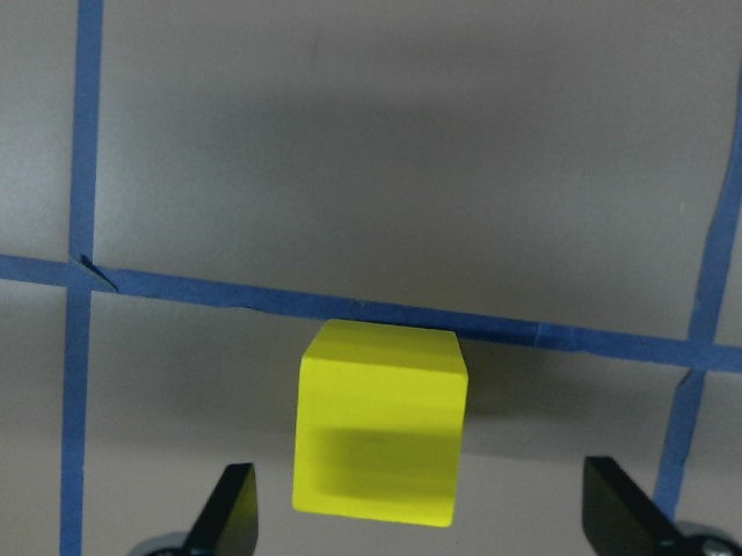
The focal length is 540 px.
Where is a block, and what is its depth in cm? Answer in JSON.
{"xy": [383, 387], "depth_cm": 15.9}
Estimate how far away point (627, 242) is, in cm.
19.8
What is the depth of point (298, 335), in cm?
21.1
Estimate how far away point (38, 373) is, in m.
0.220
